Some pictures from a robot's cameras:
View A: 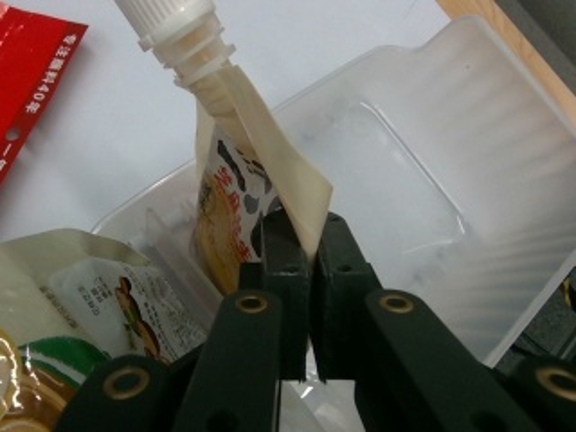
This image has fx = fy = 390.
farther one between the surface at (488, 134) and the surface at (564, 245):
the surface at (488, 134)
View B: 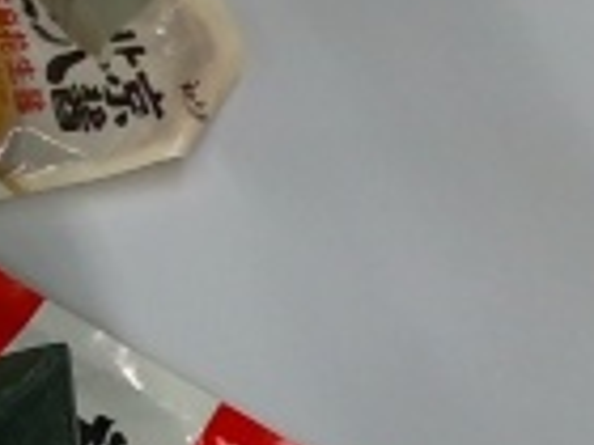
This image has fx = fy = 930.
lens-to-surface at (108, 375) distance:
26.3cm
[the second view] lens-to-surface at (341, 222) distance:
30.7cm
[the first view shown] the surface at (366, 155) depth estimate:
27.3cm
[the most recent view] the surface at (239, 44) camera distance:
32.6cm
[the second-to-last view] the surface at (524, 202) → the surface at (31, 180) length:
28.9cm
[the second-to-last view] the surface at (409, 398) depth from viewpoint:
5.3cm
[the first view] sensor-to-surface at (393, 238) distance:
26.3cm
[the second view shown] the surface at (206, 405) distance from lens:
26.8cm
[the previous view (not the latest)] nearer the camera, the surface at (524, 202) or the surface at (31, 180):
the surface at (31, 180)
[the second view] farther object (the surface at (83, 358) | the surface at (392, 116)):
the surface at (392, 116)
